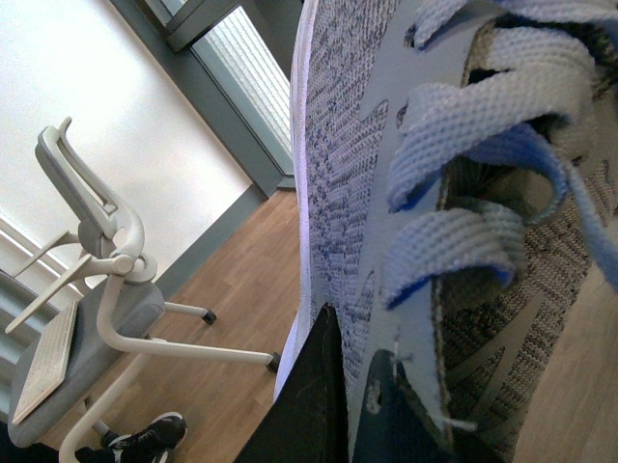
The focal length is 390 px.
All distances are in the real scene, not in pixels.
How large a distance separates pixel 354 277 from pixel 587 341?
0.749 metres

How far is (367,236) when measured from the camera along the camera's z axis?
0.076 m

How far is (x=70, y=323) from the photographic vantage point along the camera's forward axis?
961 millimetres

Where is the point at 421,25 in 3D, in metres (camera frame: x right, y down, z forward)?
(0.021, -0.039, 0.070)

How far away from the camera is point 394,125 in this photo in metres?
0.073

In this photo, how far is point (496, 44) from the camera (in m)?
0.062

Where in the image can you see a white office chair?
(97, 309)

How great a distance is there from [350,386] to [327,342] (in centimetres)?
1.1

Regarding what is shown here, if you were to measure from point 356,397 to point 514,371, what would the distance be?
0.037 m

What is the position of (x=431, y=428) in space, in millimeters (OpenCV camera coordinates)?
(18, 28, 55)

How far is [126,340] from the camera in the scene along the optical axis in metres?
0.805

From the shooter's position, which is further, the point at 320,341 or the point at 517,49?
the point at 320,341

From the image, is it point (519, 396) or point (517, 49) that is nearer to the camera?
point (517, 49)

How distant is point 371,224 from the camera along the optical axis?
7.5 cm

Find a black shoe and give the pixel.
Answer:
(145, 436)

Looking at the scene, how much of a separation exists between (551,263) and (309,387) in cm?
5.6

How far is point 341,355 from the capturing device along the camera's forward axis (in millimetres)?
79

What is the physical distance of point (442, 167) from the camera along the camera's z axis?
6.0cm

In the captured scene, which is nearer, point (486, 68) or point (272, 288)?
point (486, 68)
